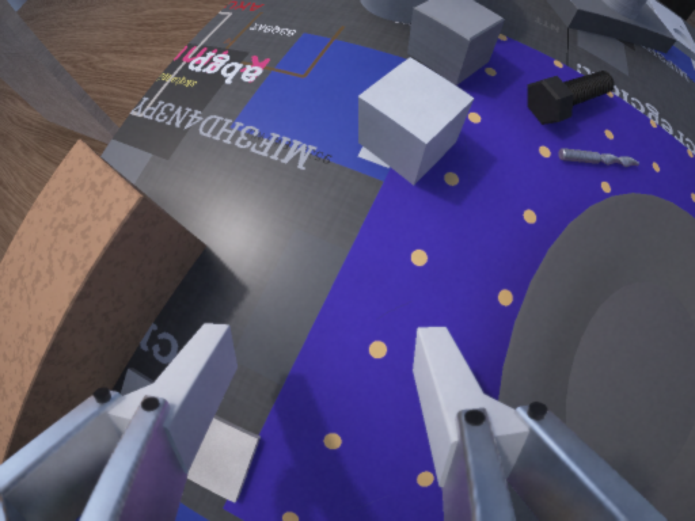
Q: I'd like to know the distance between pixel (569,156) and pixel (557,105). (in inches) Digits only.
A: 1.1
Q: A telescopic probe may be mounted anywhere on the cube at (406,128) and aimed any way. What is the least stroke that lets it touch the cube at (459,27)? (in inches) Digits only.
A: 1.3
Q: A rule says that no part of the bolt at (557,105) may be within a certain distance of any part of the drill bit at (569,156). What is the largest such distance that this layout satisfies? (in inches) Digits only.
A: 0.6
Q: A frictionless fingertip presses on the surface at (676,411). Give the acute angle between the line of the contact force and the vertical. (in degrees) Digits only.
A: 0
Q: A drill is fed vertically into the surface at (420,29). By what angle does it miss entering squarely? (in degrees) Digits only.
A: 90
